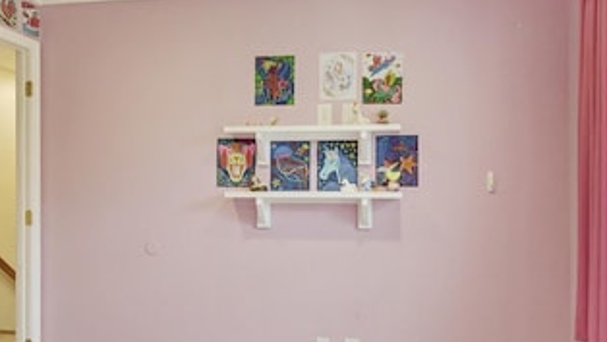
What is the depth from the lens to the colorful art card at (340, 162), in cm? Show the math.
Edges: (337, 140), (337, 191)
Actual size across the line of sight ≈ 27.5 cm
Size in the image = 191 - 140 = 51 px
Focal length ≈ 490 px
Depth = focal length · actual size / size in the image = 490 · 27.5 / 51 = 264.2 cm
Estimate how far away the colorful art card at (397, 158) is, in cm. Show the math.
Edges: (397, 133), (397, 188)
Actual size across the line of sight ≈ 29.0 cm
Size in the image = 188 - 133 = 55 px
Depth = focal length · actual size / size in the image = 490 · 29.0 / 55 = 258.4 cm
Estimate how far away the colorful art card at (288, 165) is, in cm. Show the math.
Edges: (290, 140), (290, 191)
Actual size across the line of sight ≈ 27.9 cm
Size in the image = 191 - 140 = 51 px
Depth = focal length · actual size / size in the image = 490 · 27.9 / 51 = 268.1 cm
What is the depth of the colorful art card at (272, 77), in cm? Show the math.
Edges: (274, 55), (274, 106)
Actual size across the line of sight ≈ 28.2 cm
Size in the image = 106 - 55 = 51 px
Depth = focal length · actual size / size in the image = 490 · 28.2 / 51 = 270.9 cm
